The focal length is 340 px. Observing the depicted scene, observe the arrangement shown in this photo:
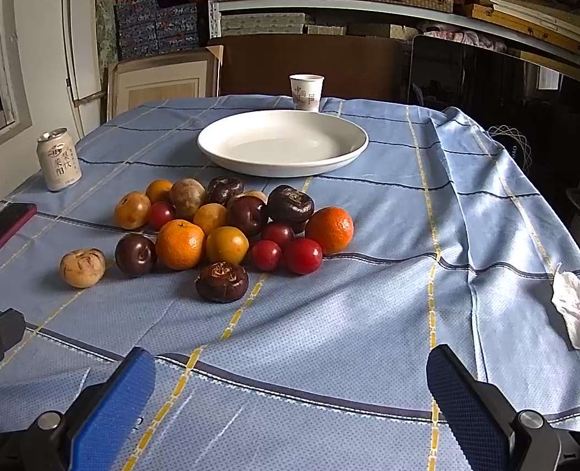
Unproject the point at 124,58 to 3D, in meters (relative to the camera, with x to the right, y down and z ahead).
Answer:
(-0.922, -1.004, 1.544)

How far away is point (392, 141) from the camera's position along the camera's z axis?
573 mm

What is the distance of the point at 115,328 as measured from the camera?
0.226 metres

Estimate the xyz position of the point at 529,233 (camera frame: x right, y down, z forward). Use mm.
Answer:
(286, -7, 331)

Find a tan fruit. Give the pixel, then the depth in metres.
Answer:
[82,267], 0.254 metres

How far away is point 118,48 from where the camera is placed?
1516 mm

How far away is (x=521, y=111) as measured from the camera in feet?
3.777

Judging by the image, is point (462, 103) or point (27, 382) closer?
point (27, 382)

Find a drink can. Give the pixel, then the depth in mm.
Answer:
[58,160], 418 mm

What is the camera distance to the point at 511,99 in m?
1.139

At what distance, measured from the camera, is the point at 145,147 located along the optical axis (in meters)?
0.560

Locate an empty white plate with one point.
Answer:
(283, 142)

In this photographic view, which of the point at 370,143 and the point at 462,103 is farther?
the point at 462,103

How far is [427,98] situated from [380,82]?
0.716 ft

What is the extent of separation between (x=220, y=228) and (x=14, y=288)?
0.239 m

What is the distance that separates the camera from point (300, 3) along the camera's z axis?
4.058 feet

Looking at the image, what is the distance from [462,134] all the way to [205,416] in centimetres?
67.7

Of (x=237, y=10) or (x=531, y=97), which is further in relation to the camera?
(x=237, y=10)

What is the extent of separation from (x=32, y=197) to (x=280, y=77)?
4.105 ft

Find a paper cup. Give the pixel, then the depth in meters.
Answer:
[306,91], 0.657 meters

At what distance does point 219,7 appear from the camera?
1302 millimetres
